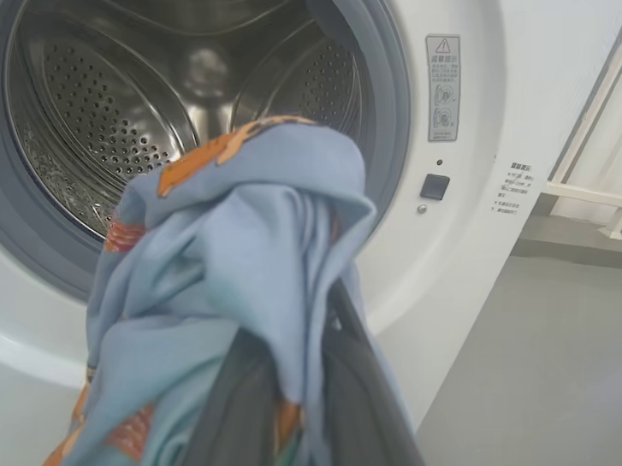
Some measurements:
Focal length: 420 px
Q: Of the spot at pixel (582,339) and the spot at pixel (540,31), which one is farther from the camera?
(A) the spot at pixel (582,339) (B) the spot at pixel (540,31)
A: A
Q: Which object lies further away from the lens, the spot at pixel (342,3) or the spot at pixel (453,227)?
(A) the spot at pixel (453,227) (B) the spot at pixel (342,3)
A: A
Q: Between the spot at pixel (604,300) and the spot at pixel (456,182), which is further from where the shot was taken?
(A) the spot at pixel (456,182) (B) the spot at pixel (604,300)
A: B
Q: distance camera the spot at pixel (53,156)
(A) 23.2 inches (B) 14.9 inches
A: B
